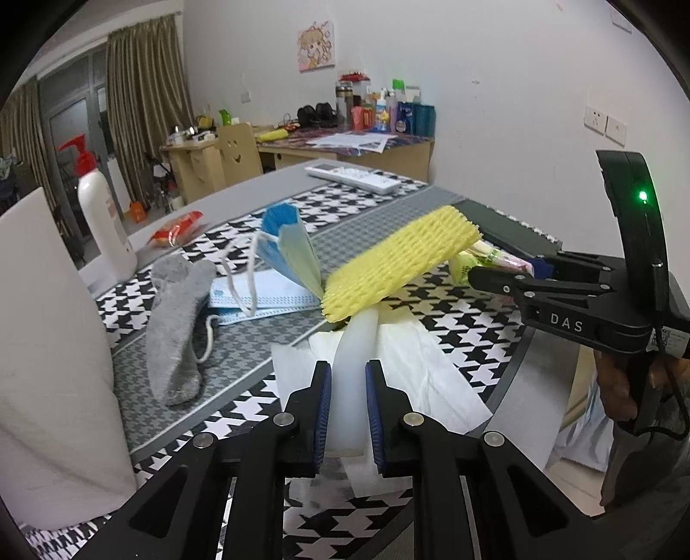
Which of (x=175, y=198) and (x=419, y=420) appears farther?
(x=175, y=198)

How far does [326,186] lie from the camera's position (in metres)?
0.418

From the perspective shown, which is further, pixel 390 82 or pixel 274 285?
pixel 390 82

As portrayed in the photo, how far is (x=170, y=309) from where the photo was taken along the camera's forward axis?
192mm

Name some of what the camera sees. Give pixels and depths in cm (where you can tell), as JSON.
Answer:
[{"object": "crumpled white tissues", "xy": [427, 371], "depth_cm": 16.2}, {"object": "yellow foam net sleeve", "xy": [401, 263]}, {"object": "white foam strip", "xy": [352, 366], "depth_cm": 13.0}]

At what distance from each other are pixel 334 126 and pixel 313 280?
119.1 centimetres

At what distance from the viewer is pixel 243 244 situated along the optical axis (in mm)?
288

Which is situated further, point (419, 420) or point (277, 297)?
point (277, 297)

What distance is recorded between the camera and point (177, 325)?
0.162 meters

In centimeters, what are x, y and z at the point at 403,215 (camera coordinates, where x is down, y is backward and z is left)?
(-11.0, -32.9, -7.4)

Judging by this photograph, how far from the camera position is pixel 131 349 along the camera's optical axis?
176mm

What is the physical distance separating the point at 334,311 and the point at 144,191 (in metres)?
3.512

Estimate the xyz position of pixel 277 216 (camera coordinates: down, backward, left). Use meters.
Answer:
(-0.050, -0.149, 0.041)

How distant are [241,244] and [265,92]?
1.891 meters

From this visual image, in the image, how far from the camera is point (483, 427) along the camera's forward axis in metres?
0.132

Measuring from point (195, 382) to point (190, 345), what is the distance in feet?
0.093

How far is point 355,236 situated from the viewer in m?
0.290

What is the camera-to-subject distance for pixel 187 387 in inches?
5.61
